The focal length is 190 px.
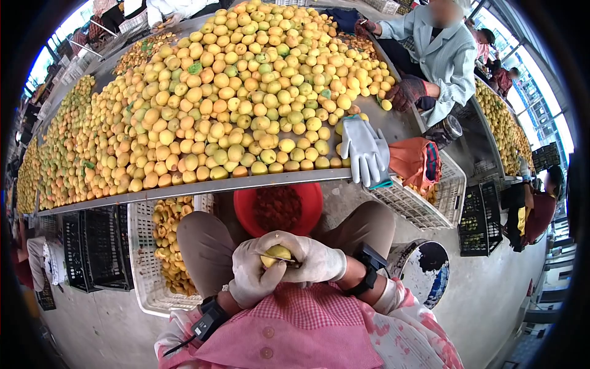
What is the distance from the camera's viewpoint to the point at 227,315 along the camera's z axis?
0.242 m

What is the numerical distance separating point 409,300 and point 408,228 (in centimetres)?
78.1

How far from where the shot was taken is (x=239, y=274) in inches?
10.57

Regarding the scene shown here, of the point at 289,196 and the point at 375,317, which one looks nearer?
the point at 375,317

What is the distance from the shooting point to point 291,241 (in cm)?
26.8

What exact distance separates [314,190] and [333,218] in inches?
10.47

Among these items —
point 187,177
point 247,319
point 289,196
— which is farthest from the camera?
point 289,196

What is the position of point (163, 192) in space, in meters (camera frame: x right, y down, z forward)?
(-0.329, -0.008, 0.397)

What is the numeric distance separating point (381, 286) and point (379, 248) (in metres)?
0.179

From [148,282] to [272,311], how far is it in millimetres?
720

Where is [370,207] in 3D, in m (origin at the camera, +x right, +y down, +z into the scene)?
(0.207, 0.033, 0.485)

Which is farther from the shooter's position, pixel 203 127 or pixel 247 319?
pixel 203 127

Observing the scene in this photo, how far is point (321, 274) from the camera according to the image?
0.261 metres

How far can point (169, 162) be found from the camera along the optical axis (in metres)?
0.436

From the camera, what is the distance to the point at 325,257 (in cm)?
27.0

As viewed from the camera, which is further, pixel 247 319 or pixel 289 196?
pixel 289 196

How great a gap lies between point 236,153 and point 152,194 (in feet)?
0.841

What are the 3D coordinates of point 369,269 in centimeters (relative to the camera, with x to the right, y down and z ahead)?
(13.2, 12.8, 29.4)

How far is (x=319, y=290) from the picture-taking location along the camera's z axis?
1.034 ft

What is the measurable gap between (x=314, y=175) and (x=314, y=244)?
20.3cm

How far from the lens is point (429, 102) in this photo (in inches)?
25.50

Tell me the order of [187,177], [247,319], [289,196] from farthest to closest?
[289,196], [187,177], [247,319]

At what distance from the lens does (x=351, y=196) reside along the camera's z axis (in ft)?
3.015
